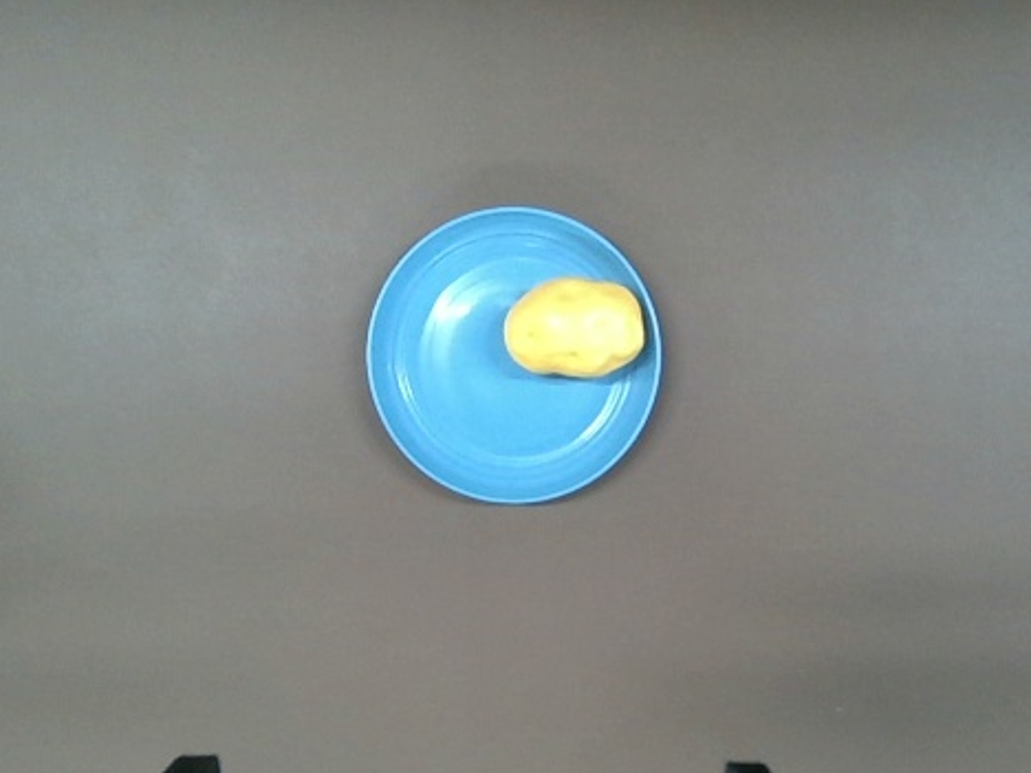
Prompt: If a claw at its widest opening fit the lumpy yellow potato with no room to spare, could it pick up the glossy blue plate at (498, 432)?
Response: no

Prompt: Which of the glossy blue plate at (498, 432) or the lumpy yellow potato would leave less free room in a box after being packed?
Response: the glossy blue plate

